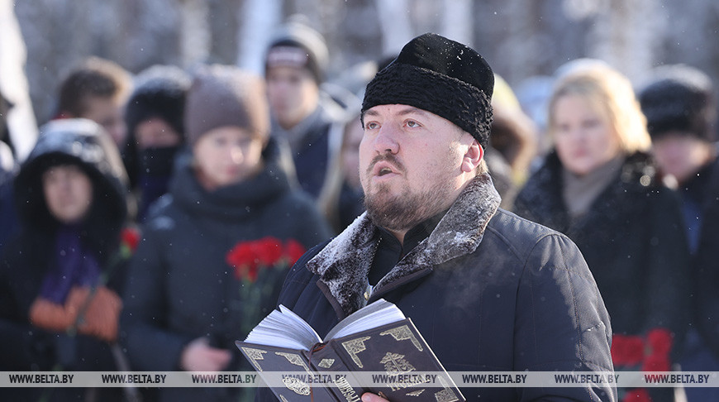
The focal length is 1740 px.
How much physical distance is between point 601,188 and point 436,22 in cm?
3417

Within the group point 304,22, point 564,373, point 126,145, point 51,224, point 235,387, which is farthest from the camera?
point 304,22

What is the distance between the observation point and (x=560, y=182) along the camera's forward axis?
7941mm

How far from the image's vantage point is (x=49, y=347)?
8.68 metres

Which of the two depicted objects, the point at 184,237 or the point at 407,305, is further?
the point at 184,237

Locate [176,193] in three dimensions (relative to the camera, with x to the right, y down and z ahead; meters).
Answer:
(-0.89, -0.03, 8.52)

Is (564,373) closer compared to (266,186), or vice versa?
(564,373)

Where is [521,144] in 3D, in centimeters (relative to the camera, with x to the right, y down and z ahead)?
(98, -34, 1052)

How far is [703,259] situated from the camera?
25.1 feet

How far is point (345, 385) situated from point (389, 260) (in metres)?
0.75

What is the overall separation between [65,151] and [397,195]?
5298 millimetres

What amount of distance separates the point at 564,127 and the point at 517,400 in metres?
4.04

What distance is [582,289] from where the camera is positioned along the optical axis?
401 centimetres

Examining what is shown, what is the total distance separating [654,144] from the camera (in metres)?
9.15

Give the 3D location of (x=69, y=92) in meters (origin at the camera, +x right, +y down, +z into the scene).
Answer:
(-1.93, -0.72, 11.56)

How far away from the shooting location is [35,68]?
3972 cm

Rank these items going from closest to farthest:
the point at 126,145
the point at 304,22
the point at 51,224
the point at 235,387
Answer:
the point at 235,387 → the point at 51,224 → the point at 126,145 → the point at 304,22

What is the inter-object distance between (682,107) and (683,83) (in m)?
0.28

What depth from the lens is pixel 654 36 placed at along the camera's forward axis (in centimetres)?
3125

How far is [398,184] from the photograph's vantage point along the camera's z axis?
4293 millimetres

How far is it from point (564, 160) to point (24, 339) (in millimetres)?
2834

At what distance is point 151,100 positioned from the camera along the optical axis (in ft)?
35.1

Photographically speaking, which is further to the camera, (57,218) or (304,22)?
(304,22)
